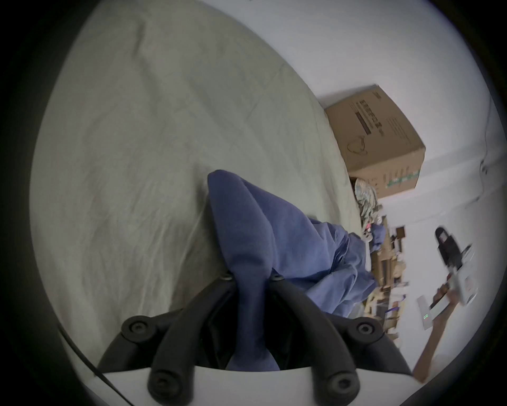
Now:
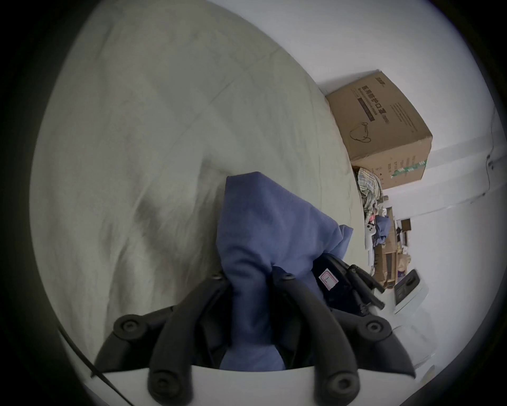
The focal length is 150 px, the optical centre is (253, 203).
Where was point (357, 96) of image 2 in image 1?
[355, 110]
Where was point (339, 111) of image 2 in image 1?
[337, 124]
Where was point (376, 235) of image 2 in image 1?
[372, 242]
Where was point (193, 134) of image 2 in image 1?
[238, 150]
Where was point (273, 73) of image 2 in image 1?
[285, 90]
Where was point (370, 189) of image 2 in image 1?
[366, 198]
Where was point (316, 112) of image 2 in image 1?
[319, 127]
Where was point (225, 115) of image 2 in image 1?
[259, 133]
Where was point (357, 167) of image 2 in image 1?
[354, 178]
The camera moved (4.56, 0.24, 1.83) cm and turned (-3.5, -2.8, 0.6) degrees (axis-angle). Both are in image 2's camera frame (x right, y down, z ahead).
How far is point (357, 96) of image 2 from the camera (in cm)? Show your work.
Same point in image 1: (355, 110)
Lens distortion: too large to triangulate
Depth ≈ 62.4 cm
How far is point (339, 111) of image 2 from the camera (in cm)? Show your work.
Same point in image 1: (337, 124)
Lens distortion: too large to triangulate
Depth ≈ 71.9 cm
